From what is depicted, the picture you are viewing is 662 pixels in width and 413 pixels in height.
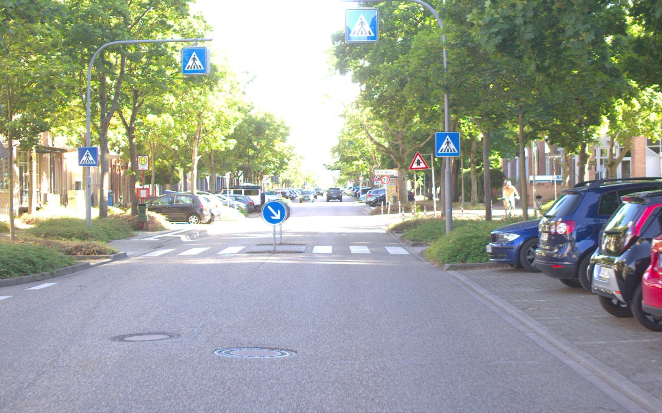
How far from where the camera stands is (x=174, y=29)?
41483 mm

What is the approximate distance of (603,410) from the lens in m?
8.27

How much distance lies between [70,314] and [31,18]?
10616mm

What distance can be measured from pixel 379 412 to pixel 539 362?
284cm

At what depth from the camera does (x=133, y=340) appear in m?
12.4

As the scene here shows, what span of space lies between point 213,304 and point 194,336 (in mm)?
3298

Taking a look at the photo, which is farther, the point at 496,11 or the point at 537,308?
the point at 496,11

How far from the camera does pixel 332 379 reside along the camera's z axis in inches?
375

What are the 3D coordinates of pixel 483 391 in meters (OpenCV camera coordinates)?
(1.19, 1.45, 9.06)

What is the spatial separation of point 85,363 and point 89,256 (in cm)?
1841

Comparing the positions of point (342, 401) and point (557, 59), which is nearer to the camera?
point (342, 401)

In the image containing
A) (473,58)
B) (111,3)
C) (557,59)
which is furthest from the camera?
(111,3)

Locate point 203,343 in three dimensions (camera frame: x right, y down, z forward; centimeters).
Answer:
(-123, 139, 1165)

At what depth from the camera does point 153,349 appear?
11.3m

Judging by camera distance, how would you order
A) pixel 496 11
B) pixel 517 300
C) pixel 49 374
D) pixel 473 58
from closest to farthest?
pixel 49 374 < pixel 517 300 < pixel 496 11 < pixel 473 58

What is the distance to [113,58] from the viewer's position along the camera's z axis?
127 feet

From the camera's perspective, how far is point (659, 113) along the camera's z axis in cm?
5290

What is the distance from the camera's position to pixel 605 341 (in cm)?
1174

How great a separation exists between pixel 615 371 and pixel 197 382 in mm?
3499

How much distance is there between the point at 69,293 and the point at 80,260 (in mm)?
6154

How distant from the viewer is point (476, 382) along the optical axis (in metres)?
9.56

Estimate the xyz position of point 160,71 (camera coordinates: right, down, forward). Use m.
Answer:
(-5.79, -4.47, 40.69)

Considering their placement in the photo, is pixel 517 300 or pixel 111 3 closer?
pixel 517 300
